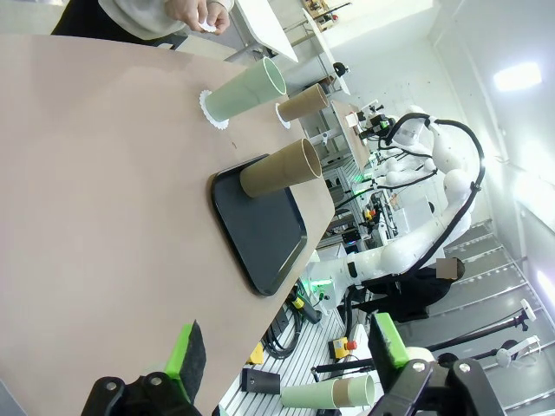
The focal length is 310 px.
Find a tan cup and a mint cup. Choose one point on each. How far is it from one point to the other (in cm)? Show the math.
Tan cup: at (293, 165), depth ≈ 59.4 cm
Mint cup: at (261, 84), depth ≈ 57.7 cm
Offset in the image plane ≈ 17.0 cm
Depth offset = 59.4 - 57.7 = 1.7 cm
Total distance = sqrt(offset in the image plane^2 + depth offset^2) = sqrt(17.0^2 + 1.7^2) = 17.1 cm
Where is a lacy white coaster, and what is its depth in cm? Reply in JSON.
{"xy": [220, 125], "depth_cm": 66.2}
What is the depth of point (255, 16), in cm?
124.5
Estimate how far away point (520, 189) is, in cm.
313.1
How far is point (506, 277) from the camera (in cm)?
355.1
